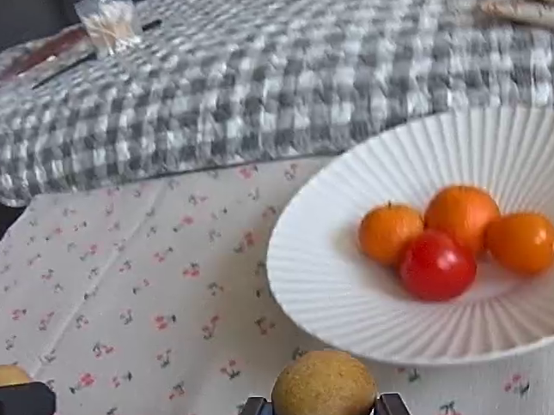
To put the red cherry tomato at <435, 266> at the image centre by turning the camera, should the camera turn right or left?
Right.
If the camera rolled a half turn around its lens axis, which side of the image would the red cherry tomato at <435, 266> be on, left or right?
Left.
